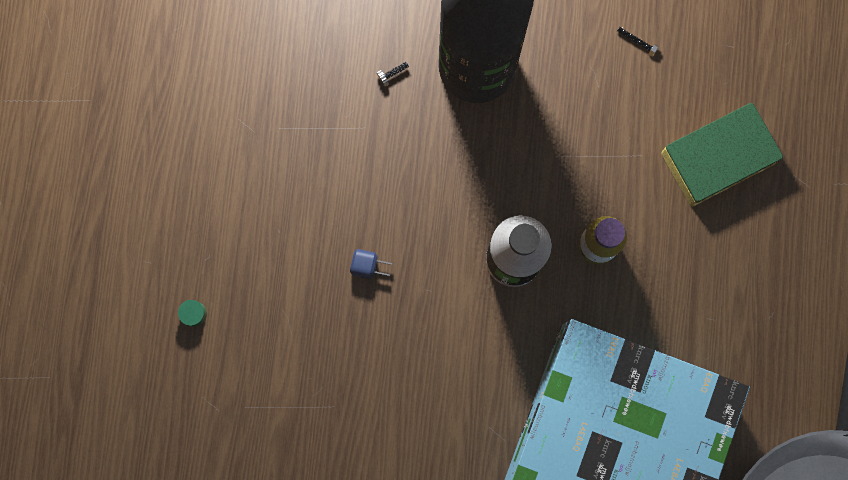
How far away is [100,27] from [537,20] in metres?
0.498

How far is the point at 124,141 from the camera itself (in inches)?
54.76

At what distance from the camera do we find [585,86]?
4.595ft

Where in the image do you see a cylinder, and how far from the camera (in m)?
(192, 313), 1.341 m

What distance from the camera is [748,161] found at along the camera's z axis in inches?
53.32

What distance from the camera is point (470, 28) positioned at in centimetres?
116.0

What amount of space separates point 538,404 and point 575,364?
57 mm

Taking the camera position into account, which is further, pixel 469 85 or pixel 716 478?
pixel 469 85

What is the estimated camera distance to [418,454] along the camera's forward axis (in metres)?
1.340

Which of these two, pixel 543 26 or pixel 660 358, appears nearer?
pixel 660 358

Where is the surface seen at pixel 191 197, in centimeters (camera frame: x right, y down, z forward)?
(-25.9, -4.7, 138.1)

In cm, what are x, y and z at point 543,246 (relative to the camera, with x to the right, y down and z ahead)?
(12.1, 0.7, 125.0)

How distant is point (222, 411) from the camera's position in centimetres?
134.7

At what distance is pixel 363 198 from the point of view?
4.532 ft

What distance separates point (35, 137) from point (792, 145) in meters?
0.851

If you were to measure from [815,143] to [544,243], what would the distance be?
36.5 centimetres

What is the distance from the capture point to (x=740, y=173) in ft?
4.437
